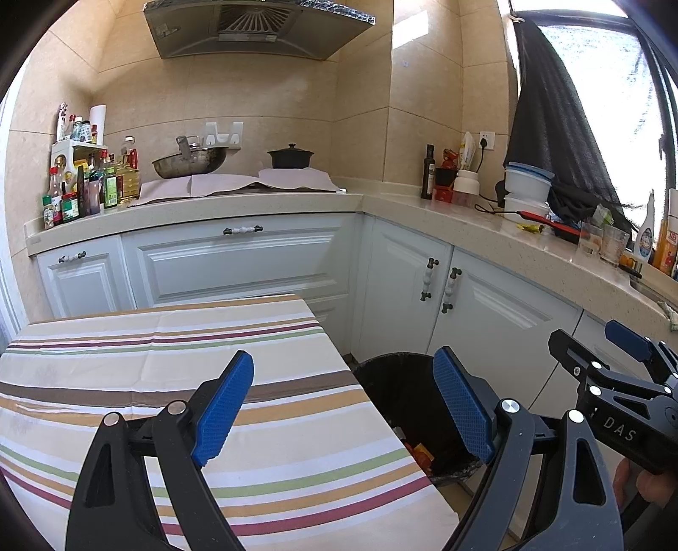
Operator: Please report the distance between the lens and pixel (469, 319).
Robot: Looks like 55.9 centimeters.
Operator: Camera distance of pixel (517, 414)?
Robot: About 6.5 centimeters.
Operator: How far is the striped cloth seen at (170, 365) from where the picture was taken?
Robot: I'd say 30.2 centimeters.
Operator: Of pixel (345, 83) and pixel (320, 200), which is a longer way from the camera?
Robot: Pixel (345, 83) lies farther out.
Operator: How far away does pixel (478, 147) sit from the point where this was shot?
Robot: It's 95.0 centimeters away.
Operator: How far is pixel (320, 200) from the striped cloth seen at (170, 365)?
Robot: 64.4 centimeters
Operator: Could you estimate how far pixel (170, 101) is from the camera?
Robot: Approximately 80.0 centimeters.
Operator: From the camera, how far is pixel (209, 281)?
Robot: Maybe 74.1 centimeters.
